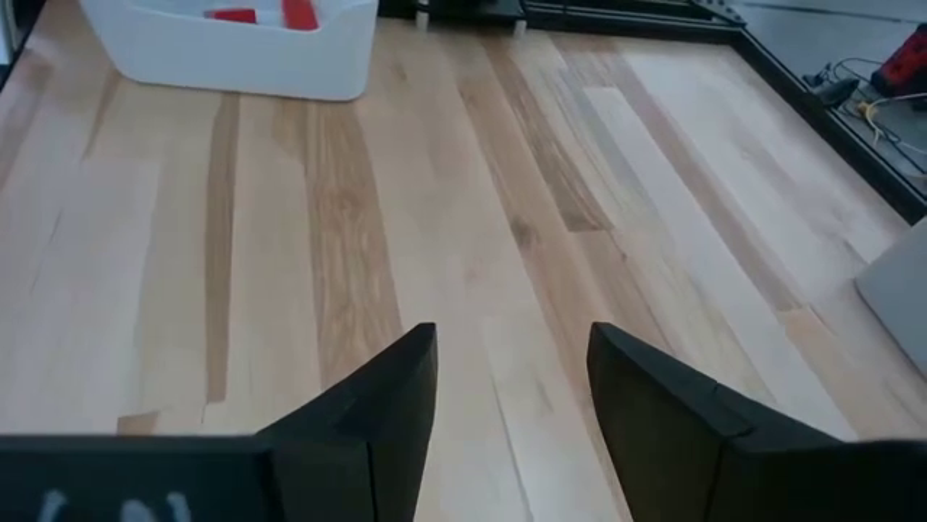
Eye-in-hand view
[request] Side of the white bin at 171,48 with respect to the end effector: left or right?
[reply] left
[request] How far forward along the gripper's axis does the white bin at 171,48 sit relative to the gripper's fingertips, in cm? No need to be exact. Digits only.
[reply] 26
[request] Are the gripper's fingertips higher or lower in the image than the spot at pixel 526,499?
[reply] higher
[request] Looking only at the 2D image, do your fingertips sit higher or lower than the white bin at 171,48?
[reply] lower
